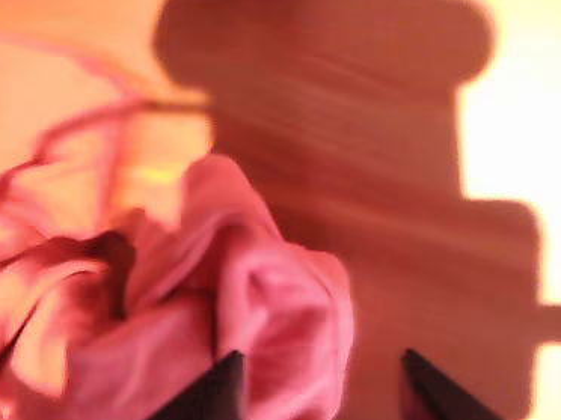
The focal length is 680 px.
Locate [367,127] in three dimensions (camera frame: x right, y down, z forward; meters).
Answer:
(0.025, -0.024, 0.195)

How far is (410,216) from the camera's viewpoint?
195 mm

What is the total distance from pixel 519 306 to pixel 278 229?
0.072 metres

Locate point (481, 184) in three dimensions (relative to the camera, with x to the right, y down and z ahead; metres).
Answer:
(0.056, -0.007, 0.190)

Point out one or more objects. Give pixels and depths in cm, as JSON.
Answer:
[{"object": "bunched cloth", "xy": [151, 318], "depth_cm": 16.1}]

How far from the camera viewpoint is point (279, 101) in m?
0.200

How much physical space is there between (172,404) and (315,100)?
11.4cm

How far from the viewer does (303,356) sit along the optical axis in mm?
151

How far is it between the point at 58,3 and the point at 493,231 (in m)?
0.145

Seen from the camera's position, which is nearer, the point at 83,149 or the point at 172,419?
the point at 172,419

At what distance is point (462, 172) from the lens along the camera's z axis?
7.50 inches

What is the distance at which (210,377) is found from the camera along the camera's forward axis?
0.116m

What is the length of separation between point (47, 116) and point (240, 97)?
61 mm

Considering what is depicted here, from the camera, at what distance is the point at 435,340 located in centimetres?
19.6

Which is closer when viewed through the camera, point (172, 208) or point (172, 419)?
point (172, 419)

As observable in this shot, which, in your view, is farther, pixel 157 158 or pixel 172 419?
pixel 157 158

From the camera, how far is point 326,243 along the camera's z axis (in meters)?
0.200

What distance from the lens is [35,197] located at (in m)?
0.217
